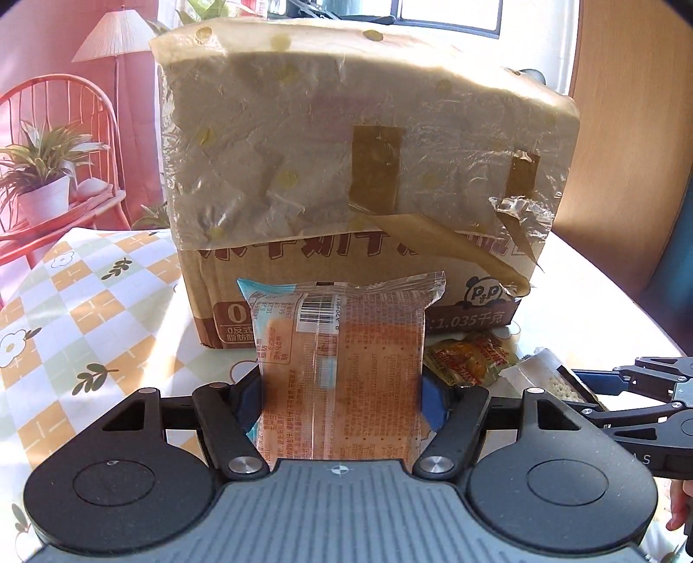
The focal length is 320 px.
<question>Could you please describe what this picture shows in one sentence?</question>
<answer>A black gripper is positioned around a clear-and-orange printed food packet on a table with a checked, floral cloth, with a taped cardboard box behind it and a red chair holding a potted plant in the background.</answer>
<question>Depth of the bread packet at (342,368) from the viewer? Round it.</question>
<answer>13 centimeters</answer>
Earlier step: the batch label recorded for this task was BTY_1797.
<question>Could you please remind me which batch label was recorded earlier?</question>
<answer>It was BTY_1797.</answer>
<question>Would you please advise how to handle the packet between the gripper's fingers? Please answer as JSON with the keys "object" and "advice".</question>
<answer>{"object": "plastic-wrapped packet", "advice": "Grip it gently from both sides and avoid squeezing hard, so the contents are not crushed and the wrapper does not tear."}</answer>
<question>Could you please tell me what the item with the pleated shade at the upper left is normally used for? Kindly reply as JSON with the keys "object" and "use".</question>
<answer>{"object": "lamp", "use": "lighting a room"}</answer>
